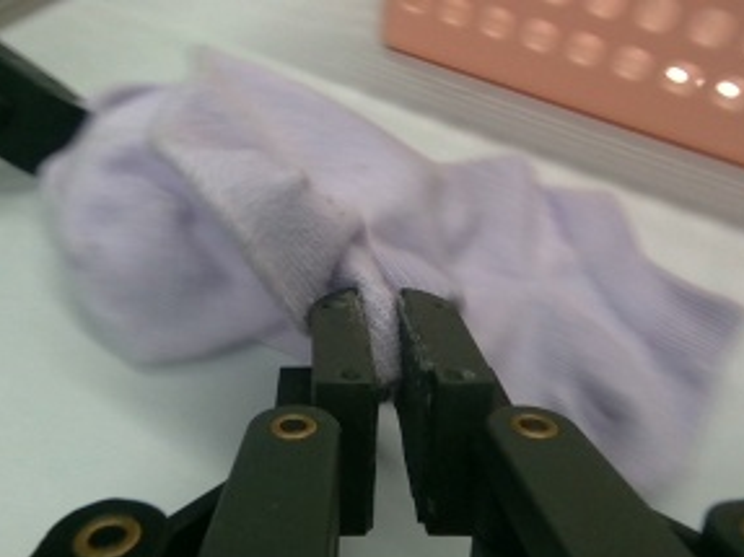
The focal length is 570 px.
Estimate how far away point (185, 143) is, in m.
0.115
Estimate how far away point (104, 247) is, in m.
0.118
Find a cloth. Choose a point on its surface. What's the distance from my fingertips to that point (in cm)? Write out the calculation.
Where the fingertips would meet: pixel (377, 343), depth ≈ 11.2 cm
Cloth: pixel (239, 200), depth ≈ 10.2 cm
Ahead = object depth - fingertip depth = 10.2 - 11.2 = -1.0 cm
Right of the fingertips ≈ -2.6 cm
Down from the fingertips ≈ -2.6 cm
Straight-line distance = √(ahead² + right² + down²) = √((-1.0)² + (-2.6)² + (-2.6)²) = 3.8 cm
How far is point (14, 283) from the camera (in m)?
0.142
